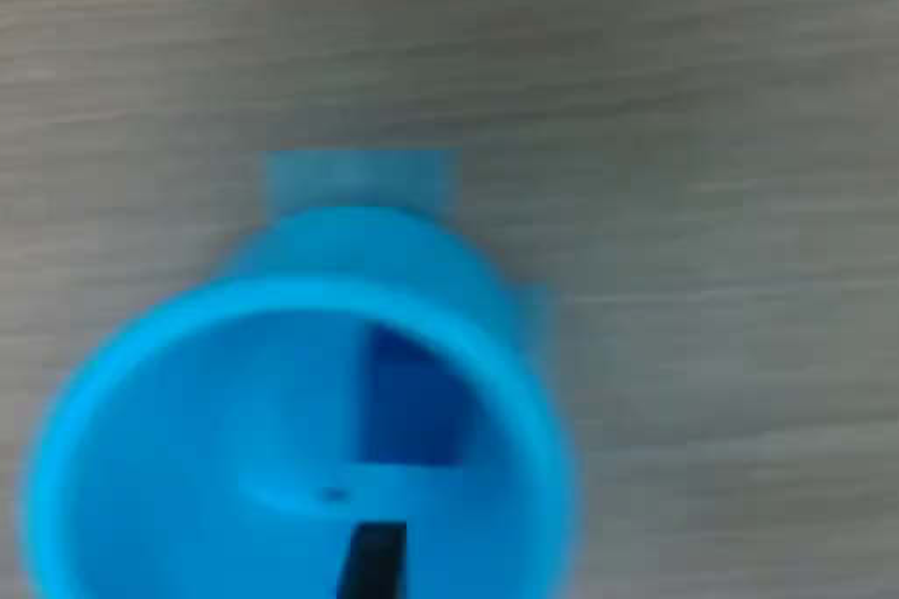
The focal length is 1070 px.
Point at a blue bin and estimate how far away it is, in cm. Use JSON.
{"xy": [340, 389], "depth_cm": 26.9}
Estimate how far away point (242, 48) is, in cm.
24.7
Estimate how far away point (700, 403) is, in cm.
27.2
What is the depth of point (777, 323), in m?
0.266
